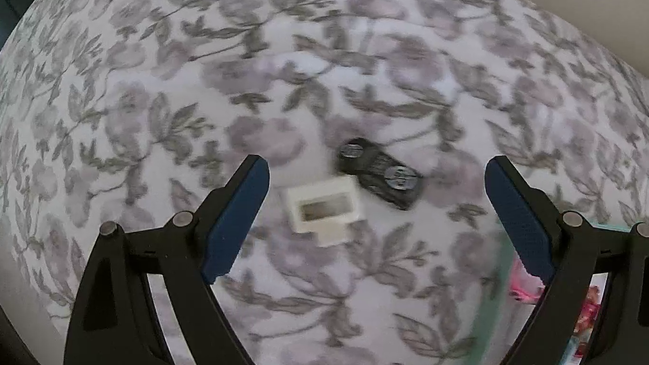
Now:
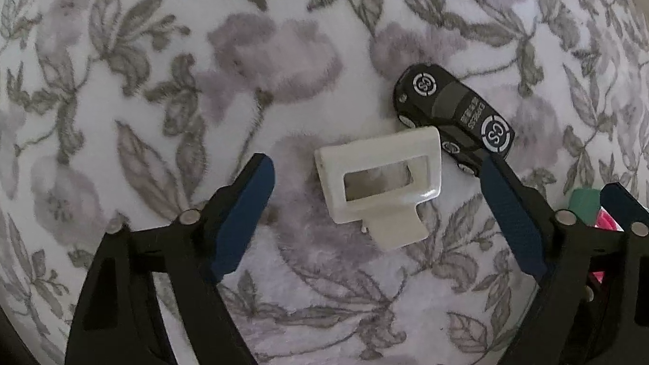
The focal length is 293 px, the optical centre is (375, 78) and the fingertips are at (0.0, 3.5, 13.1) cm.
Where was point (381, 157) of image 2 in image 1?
[322, 193]
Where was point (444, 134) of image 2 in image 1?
[365, 180]
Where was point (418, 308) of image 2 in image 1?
[368, 306]
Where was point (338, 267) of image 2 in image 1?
[305, 268]
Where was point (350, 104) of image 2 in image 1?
[311, 166]
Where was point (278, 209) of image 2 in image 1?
[268, 229]
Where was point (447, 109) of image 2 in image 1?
[362, 164]
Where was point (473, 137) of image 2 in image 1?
[383, 181]
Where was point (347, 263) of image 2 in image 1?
[310, 266]
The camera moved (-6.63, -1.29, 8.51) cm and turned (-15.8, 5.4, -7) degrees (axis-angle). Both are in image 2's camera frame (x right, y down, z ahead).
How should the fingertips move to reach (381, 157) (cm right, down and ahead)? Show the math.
In image 1: (322, 193)
Lens distortion: too large to triangulate
Depth ~ 11.3 cm
Right of the camera = (x - centre x) * depth / focal length = (381 - 375) * 11.3 / 293 = 0.2 cm
Down from the camera = (y - centre y) * depth / focal length = (157 - 78) * 11.3 / 293 = 3.0 cm
Offset = (right, down, depth) - fingertips = (0.2, 3.0, 11.3) - (0.0, 3.5, 13.1) = (0.2, -0.5, -1.8) cm
Between the fingers? yes
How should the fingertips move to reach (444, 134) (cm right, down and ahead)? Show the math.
In image 1: (365, 180)
Lens distortion: small
Corrected for the turn = (365, 180) rotated by (15.8, -5.4, 7) degrees = (331, 93)
Disparity in x = 331 - 444 = -113 px
Pixels from centre = 331 - 375 = -44 px
Depth = (focal length * move right - pixels from centre * move ahead) / disparity = (293 * (-6.63) - (-44) * 8.51) / (-113) = (-1942.59 - (-374.44)) / (-113) = -1568.15 / (-113) = 13.9 cm
Right of the camera = (x - centre x) * depth / focal length = (444 - 375) * 13.9 / 293 = 3.3 cm
Down from the camera = (y - centre y) * depth / focal length = (134 - 78) * 13.9 / 293 = 2.7 cm
Offset = (right, down, depth) - fingertips = (3.3, 2.7, 13.9) - (0.0, 3.5, 13.1) = (3.3, -0.8, 0.8) cm
Between the fingers? maybe
